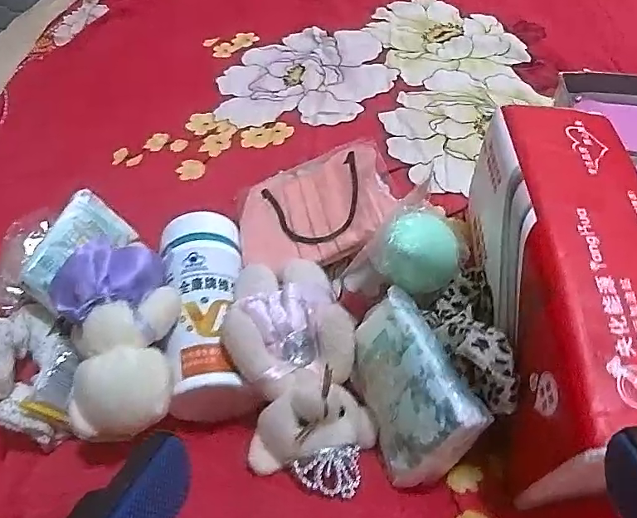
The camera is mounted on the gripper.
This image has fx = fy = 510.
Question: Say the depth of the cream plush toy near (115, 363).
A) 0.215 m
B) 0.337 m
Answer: A

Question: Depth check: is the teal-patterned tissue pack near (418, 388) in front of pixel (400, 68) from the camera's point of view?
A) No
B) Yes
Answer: B

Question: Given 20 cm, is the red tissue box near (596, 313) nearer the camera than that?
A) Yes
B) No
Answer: A

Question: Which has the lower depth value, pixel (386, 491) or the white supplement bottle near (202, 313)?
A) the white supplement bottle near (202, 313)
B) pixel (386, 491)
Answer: B

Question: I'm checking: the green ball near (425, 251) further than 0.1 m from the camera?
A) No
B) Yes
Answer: B

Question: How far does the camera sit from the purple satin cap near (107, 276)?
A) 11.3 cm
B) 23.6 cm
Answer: B

